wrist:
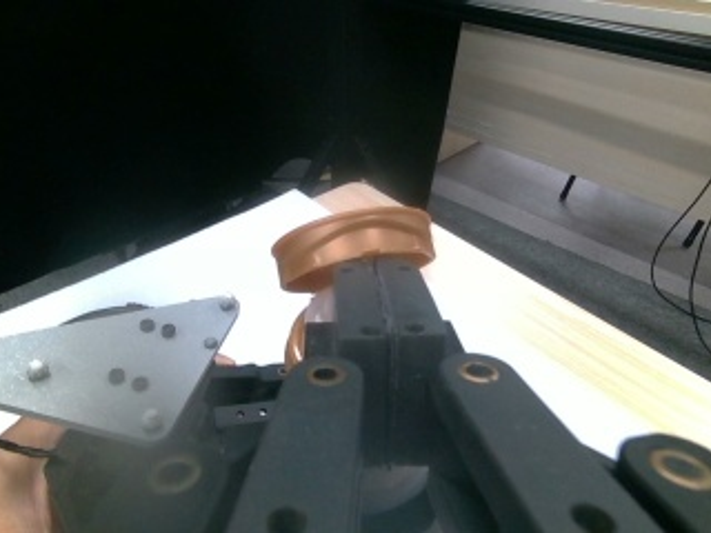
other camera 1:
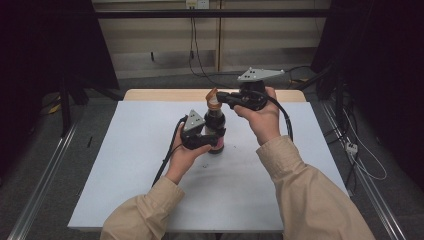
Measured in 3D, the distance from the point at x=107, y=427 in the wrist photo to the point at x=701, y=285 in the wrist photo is 1.68 metres.
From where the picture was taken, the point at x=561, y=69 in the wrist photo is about 1.32 metres away.
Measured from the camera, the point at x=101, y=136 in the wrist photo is 0.82 metres away.
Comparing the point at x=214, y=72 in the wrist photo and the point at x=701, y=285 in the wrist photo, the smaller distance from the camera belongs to the point at x=214, y=72 in the wrist photo.
